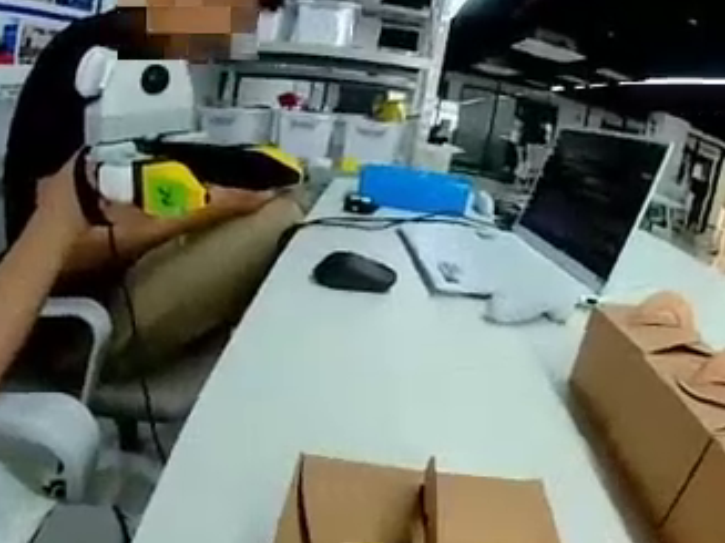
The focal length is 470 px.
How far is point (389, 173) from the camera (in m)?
1.052
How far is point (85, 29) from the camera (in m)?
0.488
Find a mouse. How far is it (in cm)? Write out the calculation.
Location: (353, 273)
Endpoints: (316, 266), (395, 277)
Apparent span = sqrt((395 - 316)^2 + (277 - 266)^2) = 80 px
Real span: about 9.7 cm
Distance from the camera = focal length * real span / apparent span = 470 * 9.7 / 80 = 57.0 cm
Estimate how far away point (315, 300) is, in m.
0.502
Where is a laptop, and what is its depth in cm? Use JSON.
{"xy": [579, 220], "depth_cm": 71.2}
